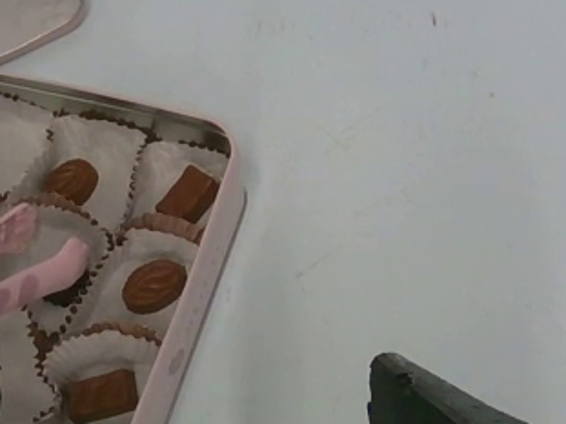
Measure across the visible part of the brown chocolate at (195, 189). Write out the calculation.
Real size ~ 2.9 cm
Endpoints: (175, 215), (208, 174)
Apparent size = sqrt((208 - 175)**2 + (215 - 174)**2) = 53 px
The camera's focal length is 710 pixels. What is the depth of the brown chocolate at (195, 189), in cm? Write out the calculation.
Depth = focal length * real size / apparent size = 710 * 2.9 / 53 = 38.8 cm
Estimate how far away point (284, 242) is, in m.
0.391
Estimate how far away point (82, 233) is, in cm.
38.4
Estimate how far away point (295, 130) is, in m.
0.414
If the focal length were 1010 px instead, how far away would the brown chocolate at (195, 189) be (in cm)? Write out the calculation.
Depth = focal length * real size / apparent size = 1010 * 2.9 / 53 = 55.3 cm
